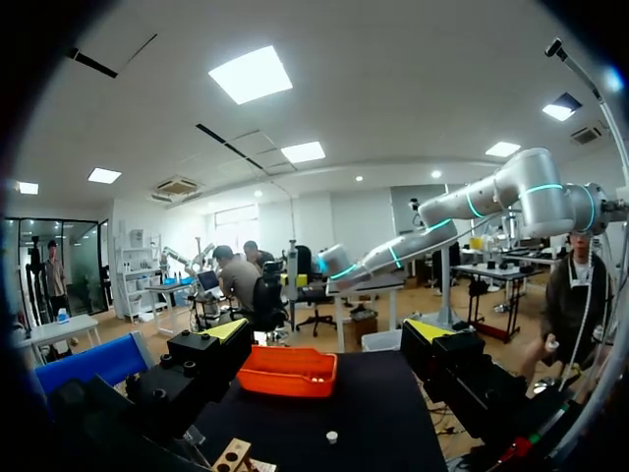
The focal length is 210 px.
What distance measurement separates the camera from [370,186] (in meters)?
5.061

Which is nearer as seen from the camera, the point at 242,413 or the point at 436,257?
the point at 242,413

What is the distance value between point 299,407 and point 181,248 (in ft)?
18.469

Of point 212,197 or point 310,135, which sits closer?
point 310,135

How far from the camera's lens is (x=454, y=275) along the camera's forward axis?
4.298 m

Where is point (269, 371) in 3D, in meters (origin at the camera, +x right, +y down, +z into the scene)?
(-0.184, 0.418, 0.592)

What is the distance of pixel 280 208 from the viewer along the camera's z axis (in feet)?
17.793

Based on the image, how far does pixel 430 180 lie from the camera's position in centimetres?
465.2

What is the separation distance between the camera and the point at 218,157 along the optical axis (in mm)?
2680

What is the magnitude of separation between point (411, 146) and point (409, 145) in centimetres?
5.9

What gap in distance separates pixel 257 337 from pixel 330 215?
11.840 feet

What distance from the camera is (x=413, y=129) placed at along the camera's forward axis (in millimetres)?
2436

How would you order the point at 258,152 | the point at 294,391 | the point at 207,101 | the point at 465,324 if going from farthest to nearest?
the point at 258,152 > the point at 465,324 > the point at 207,101 > the point at 294,391

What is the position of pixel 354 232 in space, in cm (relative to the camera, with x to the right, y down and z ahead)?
(74.9, -34.9, 524.8)

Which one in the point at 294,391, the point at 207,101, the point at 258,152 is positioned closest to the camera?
the point at 294,391

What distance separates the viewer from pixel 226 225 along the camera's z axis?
222.26 inches

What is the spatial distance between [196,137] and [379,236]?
4.547 metres

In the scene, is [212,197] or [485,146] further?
[212,197]

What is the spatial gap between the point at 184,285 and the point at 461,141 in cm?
502.2

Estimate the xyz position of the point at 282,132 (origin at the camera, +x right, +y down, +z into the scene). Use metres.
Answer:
(-0.543, -1.472, 2.368)

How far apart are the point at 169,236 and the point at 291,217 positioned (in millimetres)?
3320

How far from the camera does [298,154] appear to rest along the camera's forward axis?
3.067 meters

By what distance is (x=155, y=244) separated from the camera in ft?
12.254
